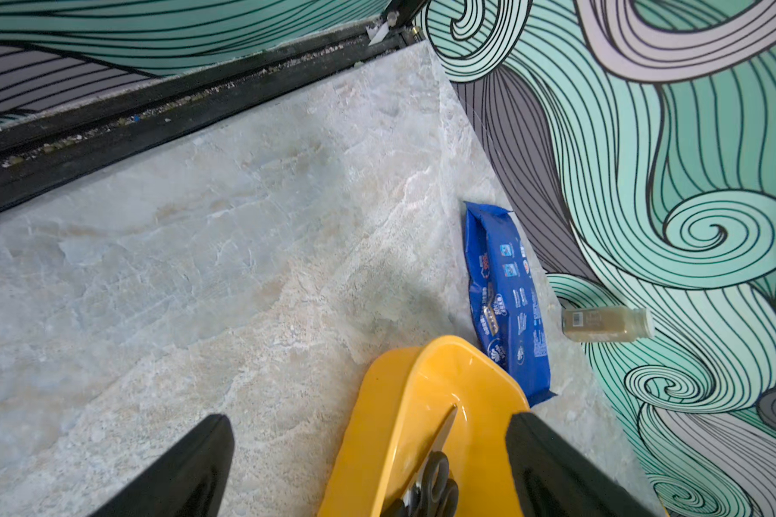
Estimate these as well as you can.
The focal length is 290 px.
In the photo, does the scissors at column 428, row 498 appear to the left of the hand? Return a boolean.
False
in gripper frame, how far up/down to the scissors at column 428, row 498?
Move 0.169m down.
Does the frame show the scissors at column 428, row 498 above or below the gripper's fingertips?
The scissors at column 428, row 498 appears below the gripper's fingertips in the frame.
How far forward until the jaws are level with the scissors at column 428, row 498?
Around 0.063m forward.
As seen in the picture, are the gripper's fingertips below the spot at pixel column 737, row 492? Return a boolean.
False.
